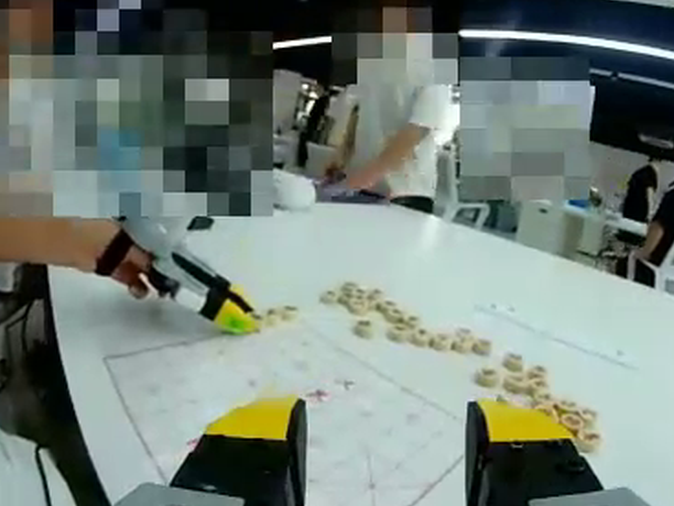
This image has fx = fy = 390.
Prompt: Estimate the distance between the camera and the chessboard located at 321,429.
(A) 5 inches
(B) 3 inches
(C) 12 inches
(D) 1 inch
Response: (C)

Prompt: What's the range from the camera to the point at 317,428?
(A) 22 inches
(B) 12 inches
Response: (B)

Prompt: From the camera, how far is the point at 614,444?
(A) 19 inches
(B) 11 inches
Response: (B)

Prompt: Which of the point at 662,248 and the point at 97,228 is at the front, depth-wise?
(A) the point at 662,248
(B) the point at 97,228
Response: (B)

Prompt: Please tell me the depth of the point at 431,387 as seen from the camera.
(A) 15 inches
(B) 5 inches
(C) 25 inches
(D) 9 inches
Response: (A)

Prompt: Find which of the point at 365,352 and the point at 669,142 lies farther from the camera.
(A) the point at 365,352
(B) the point at 669,142
Response: (B)

